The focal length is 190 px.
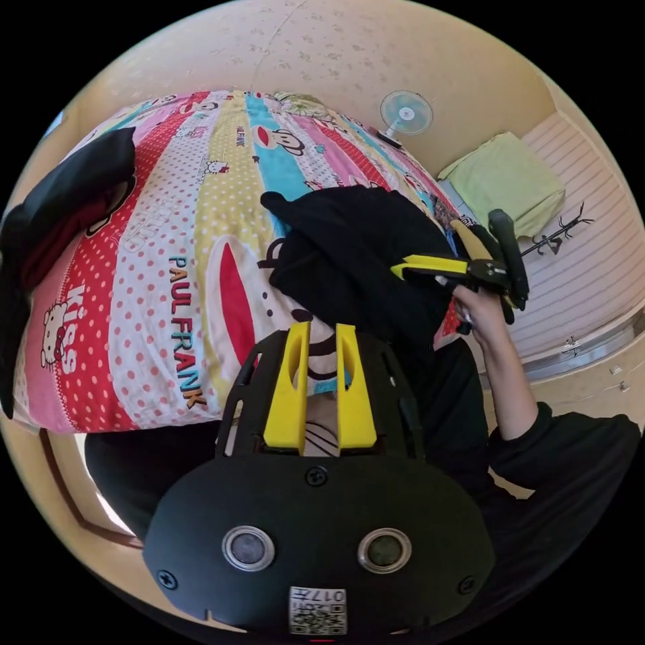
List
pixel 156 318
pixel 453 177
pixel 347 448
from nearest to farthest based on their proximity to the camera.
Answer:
1. pixel 347 448
2. pixel 156 318
3. pixel 453 177

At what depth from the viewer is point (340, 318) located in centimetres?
24.9

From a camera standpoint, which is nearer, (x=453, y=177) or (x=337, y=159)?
(x=337, y=159)

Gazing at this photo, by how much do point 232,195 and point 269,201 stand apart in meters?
0.076

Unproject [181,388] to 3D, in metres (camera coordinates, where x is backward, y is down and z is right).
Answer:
(-0.165, 0.066, -0.157)

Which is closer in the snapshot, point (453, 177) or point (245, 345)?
point (245, 345)

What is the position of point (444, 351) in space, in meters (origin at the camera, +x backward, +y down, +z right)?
(-0.475, 0.067, 0.335)

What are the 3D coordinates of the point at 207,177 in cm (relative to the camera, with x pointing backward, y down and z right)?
(-25.5, -29.2, -23.1)

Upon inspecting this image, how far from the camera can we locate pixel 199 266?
0.669 ft

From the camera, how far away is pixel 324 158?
1.538 ft

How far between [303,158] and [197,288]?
20.06 inches

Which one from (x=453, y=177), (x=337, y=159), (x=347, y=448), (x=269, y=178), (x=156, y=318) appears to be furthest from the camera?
(x=453, y=177)

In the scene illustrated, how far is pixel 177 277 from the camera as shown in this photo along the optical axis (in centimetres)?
18.7

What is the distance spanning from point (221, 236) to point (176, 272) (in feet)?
0.275

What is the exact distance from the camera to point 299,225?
250 millimetres

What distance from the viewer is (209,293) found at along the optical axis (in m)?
0.200

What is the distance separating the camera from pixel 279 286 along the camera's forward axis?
235 mm

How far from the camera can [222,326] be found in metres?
0.196

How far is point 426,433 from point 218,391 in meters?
0.417

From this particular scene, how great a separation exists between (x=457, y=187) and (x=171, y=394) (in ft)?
8.975

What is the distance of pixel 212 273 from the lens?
20.9 cm

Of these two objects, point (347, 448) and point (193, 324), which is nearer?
point (347, 448)

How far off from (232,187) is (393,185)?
0.618 m
